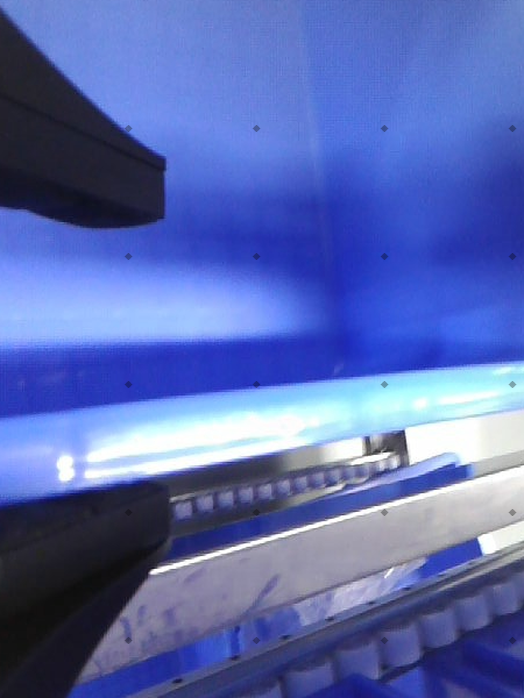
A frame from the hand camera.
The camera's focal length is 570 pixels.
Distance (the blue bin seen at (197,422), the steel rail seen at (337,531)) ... 0.23 m
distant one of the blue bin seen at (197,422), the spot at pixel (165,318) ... the spot at pixel (165,318)
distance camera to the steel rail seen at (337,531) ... 0.34 m
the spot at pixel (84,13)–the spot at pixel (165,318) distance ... 0.16 m
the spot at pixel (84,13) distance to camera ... 0.30 m
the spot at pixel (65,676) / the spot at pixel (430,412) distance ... 0.13 m
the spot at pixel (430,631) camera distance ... 0.38 m
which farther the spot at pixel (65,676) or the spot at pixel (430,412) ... the spot at pixel (430,412)
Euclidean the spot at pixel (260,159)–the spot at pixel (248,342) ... 0.11 m
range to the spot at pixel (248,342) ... 0.33 m
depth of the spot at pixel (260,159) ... 0.34 m
